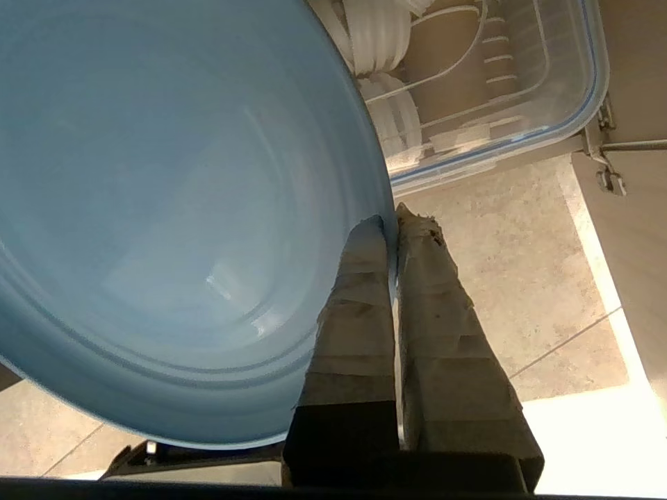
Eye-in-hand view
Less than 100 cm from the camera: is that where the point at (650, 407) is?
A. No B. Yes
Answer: B.
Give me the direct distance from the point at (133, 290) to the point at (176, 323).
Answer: 2.3 cm.
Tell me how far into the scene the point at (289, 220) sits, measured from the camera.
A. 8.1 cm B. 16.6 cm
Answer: B.
